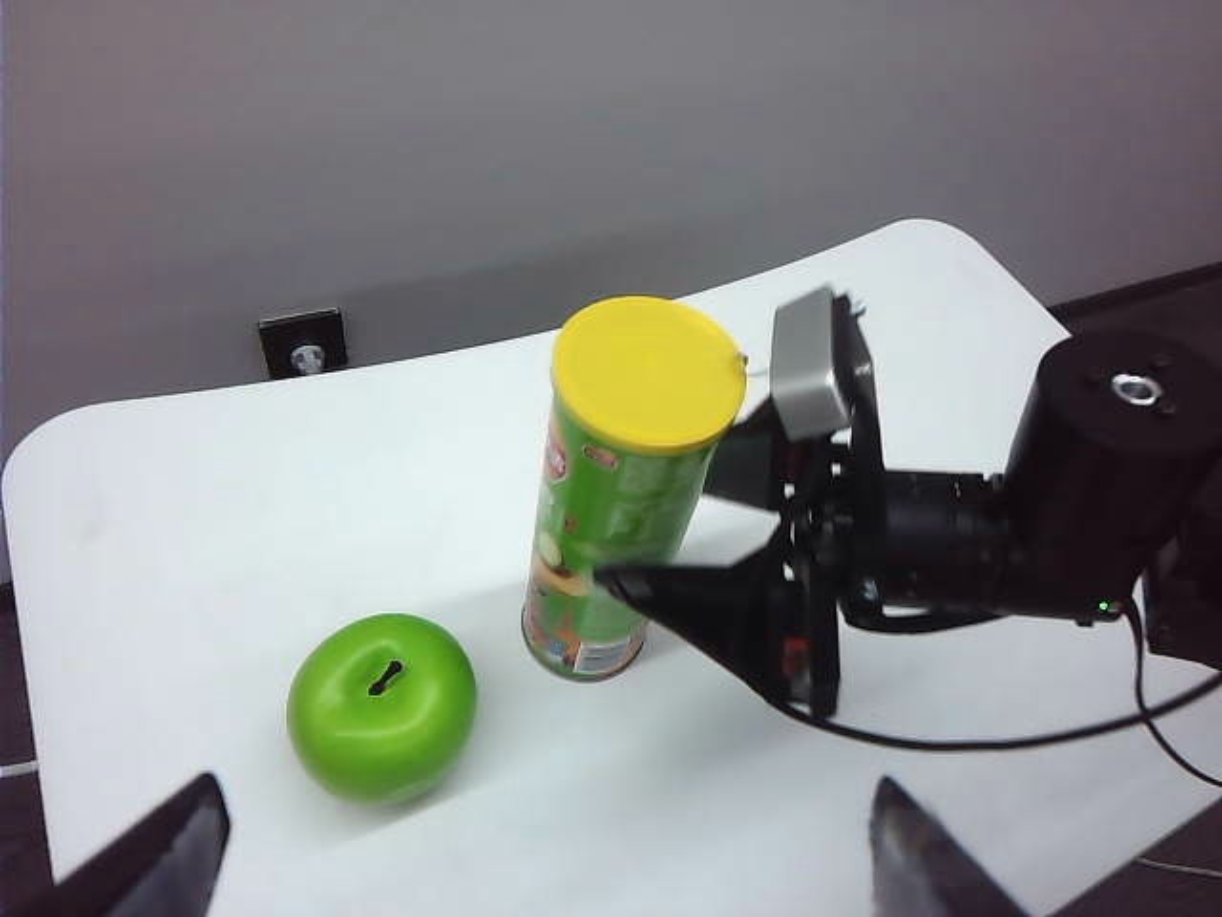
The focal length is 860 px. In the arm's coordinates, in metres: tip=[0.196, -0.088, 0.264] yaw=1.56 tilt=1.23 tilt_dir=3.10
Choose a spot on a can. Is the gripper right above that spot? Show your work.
Can: pixel (615, 478)
Going straight down, the gripper lands: below the image
Offset right in the image ~ 0.015 m
Offset up in the image ~ 0.162 m
Image right, in the arm's axes = (cos(yaw), sin(yaw)) = (cos(1.56), sin(1.56)) = (0.011, 1.000)
Image up, in the arm's axes = (-sin(yaw), cos(yaw)) = (-1.000, 0.011)
Move = offset right * image right + offset up * image up = 0.015 * (0.011, 1.000) + 0.162 * (-1.000, 0.011) = (-0.162, 0.017) m
Goal = tip + move = (0.196, -0.088) + (-0.162, 0.017) = (0.034, -0.071) m
Length of the move = sqrt((-0.162)**2 + 0.017**2) = 0.163 m
Lined up (within 0.02 m)? 0.163 >= 0.02, so no
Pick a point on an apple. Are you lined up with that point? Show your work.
Apple: pixel (382, 702)
Going straight down, the gripper lands: below the image
Offset right in the image ~ -0.071 m
Offset up in the image ~ 0.130 m
Image right, in the arm's axes = (cos(yaw), sin(yaw)) = (cos(1.56), sin(1.56)) = (0.011, 1.000)
Image up, in the arm's axes = (-sin(yaw), cos(yaw)) = (-1.000, 0.011)
Move = offset right * image right + offset up * image up = -0.071 * (0.011, 1.000) + 0.130 * (-1.000, 0.011) = (-0.131, -0.070) m
Goal = tip + move = (0.196, -0.088) + (-0.131, -0.070) = (0.065, -0.158) m
Length of the move = sqrt((-0.131)**2 + (-0.070)**2) = 0.149 m
Lined up (within 0.02 m)? 0.149 >= 0.02, so no
